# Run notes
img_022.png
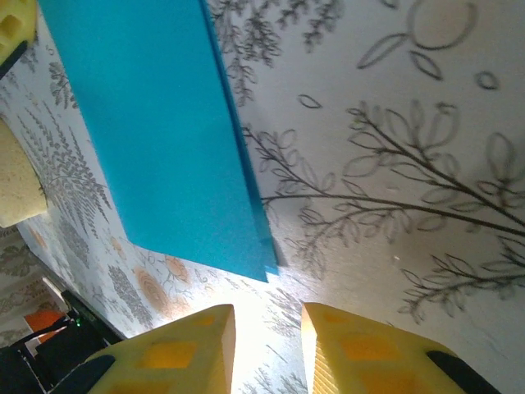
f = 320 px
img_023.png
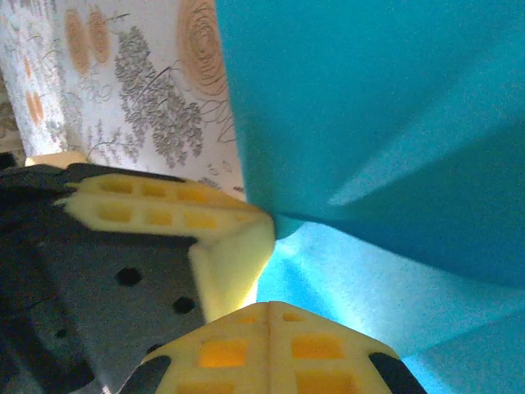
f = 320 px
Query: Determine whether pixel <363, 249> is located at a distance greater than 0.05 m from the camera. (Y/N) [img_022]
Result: Y
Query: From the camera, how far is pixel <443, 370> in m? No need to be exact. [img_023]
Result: Roughly 0.08 m.
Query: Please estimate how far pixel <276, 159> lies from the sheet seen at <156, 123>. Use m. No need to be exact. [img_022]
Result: I get 0.05 m.
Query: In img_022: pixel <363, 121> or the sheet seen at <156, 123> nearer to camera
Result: Looks like pixel <363, 121>.
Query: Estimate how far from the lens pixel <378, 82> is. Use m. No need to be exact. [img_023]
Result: The camera is 0.08 m from pixel <378, 82>.
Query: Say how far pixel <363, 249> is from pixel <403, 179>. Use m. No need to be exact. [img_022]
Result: Around 0.02 m.
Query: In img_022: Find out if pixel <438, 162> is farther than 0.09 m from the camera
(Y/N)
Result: N
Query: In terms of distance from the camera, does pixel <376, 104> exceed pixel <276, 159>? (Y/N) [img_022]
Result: N
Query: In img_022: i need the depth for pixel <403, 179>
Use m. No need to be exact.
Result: I'd say 0.06 m.
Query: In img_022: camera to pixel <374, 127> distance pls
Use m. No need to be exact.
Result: Its depth is about 0.06 m.
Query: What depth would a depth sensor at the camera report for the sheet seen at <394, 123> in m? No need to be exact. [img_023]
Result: It's roughly 0.08 m from the lens.
